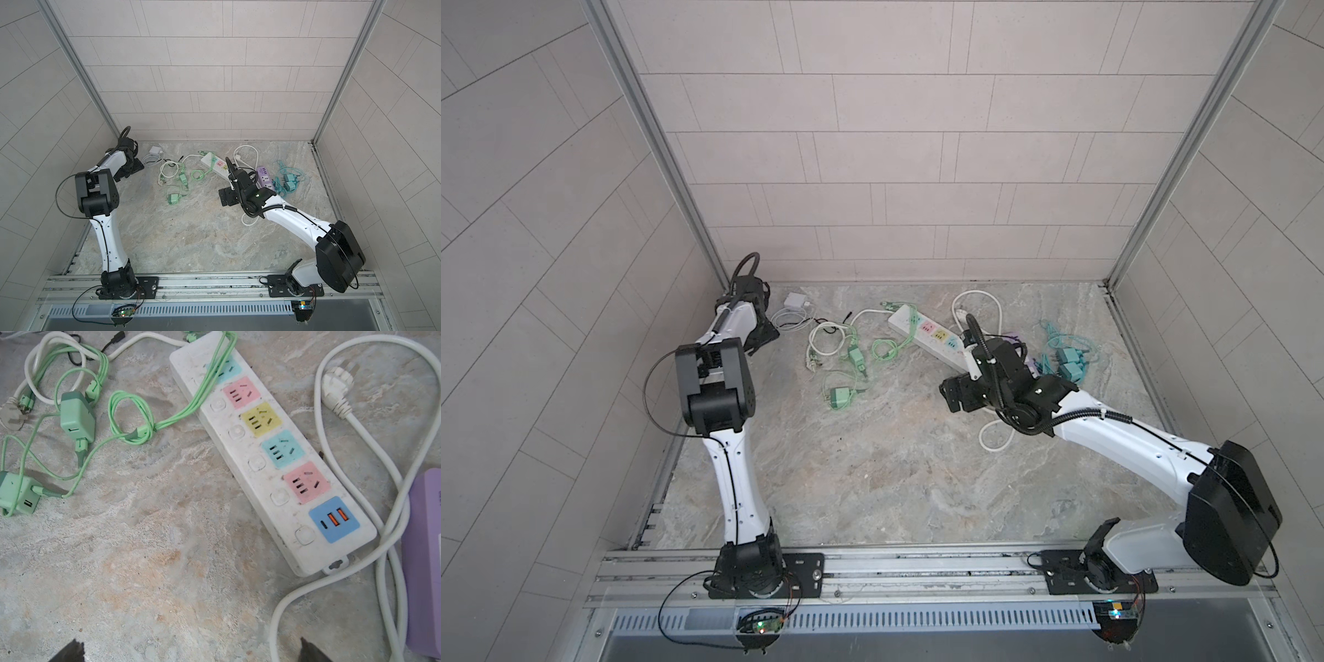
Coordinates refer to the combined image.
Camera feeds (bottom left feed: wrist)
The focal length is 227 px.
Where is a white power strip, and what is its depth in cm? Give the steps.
Position in the image: (272, 455)
Edges: (211, 392), (346, 565)
Span in the image = √((346 - 211)² + (565 - 392)²) = 219 px
Real span ≈ 23.3 cm
Depth = focal length × real span / span in the image = 227 × 23.3 / 219 = 24.2 cm
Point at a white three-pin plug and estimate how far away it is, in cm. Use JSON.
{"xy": [337, 386], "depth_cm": 26.4}
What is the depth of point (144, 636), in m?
0.236
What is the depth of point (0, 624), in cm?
25.6
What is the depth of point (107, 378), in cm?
34.2
